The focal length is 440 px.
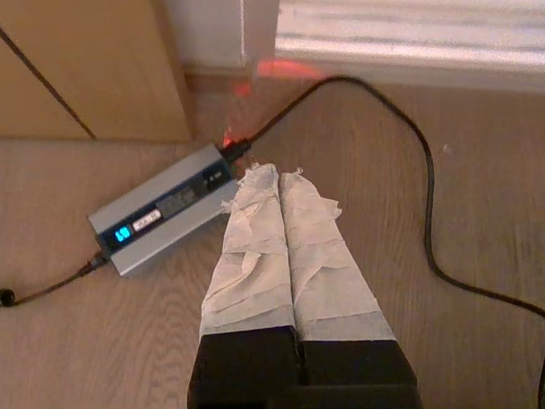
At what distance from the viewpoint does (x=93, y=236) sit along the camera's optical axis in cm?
66.4

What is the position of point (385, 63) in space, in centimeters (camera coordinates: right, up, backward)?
(17.8, 22.6, -71.2)

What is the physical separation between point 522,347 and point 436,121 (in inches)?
14.61

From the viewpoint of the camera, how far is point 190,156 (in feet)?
2.141

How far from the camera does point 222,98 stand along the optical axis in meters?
0.737

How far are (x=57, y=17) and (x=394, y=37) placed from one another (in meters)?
0.509

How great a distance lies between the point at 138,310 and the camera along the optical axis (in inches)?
25.46

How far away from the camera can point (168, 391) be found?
2.056 ft

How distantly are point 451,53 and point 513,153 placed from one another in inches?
7.70

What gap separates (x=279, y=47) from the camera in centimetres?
68.8

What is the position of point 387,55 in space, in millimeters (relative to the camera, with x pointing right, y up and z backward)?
(178, 234, -696)

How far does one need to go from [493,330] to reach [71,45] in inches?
27.14

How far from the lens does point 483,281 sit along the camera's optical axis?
0.697 metres

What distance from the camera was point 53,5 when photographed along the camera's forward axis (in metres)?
0.375

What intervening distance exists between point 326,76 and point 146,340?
1.684 ft

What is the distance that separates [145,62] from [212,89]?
275 millimetres

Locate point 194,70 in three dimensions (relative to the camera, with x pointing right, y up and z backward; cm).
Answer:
(-12.9, 22.0, -70.0)

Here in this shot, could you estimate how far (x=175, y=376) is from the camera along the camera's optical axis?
63.2 cm
